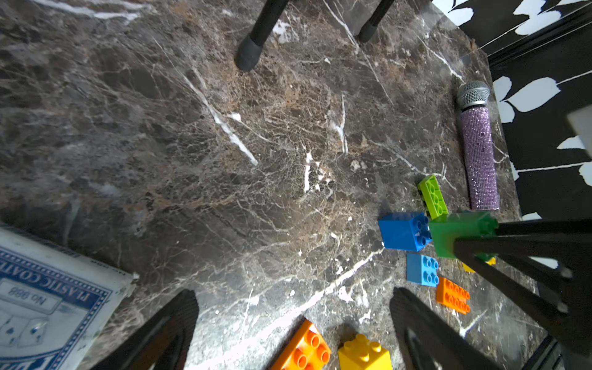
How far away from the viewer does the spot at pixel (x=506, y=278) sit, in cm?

15.4 centimetres

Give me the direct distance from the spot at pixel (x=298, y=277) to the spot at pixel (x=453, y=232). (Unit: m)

0.144 metres

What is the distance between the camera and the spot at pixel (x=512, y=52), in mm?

614 millimetres

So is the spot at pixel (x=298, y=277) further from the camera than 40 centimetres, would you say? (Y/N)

N

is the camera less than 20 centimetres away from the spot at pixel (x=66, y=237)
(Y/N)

Y

